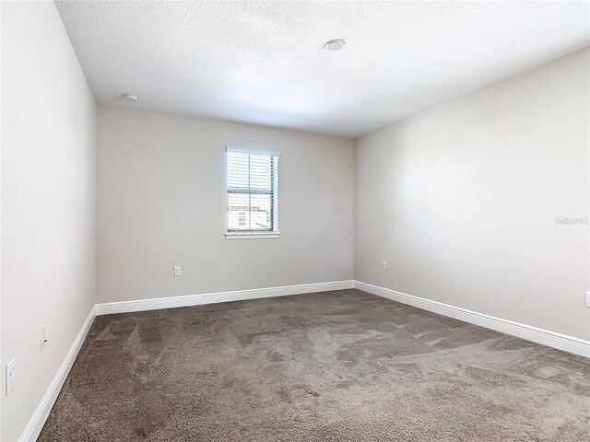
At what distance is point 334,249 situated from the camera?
16.9 ft

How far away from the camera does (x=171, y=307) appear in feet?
13.3

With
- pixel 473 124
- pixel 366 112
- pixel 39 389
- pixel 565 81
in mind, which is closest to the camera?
pixel 39 389

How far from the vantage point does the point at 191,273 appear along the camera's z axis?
13.8 feet

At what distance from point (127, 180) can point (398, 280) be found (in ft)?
11.9

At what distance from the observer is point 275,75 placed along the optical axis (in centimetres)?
303

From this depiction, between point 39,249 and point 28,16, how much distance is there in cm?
114

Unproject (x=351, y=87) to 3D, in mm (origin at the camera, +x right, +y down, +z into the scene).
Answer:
(567, -1341, 3283)

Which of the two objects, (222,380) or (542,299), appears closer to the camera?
(222,380)

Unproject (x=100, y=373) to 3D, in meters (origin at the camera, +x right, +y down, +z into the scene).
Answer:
(-1.34, 1.05, 2.26)

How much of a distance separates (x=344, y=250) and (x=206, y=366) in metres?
3.23

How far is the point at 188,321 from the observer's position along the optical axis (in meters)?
3.47

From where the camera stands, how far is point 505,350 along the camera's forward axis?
2.68 m

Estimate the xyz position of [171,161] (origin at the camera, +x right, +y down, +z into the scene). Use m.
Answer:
(-1.55, -0.74, 4.10)

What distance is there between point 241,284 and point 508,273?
3097 mm

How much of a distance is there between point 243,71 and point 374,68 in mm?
1157

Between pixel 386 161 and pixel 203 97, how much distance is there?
2.57 m

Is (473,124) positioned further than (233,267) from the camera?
No

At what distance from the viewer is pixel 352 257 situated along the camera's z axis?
17.3 feet

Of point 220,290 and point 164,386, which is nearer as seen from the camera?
point 164,386

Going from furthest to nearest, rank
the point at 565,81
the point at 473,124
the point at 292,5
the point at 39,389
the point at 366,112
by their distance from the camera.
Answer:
1. the point at 366,112
2. the point at 473,124
3. the point at 565,81
4. the point at 292,5
5. the point at 39,389

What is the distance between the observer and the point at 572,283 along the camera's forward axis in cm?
263

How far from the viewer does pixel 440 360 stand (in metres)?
2.48
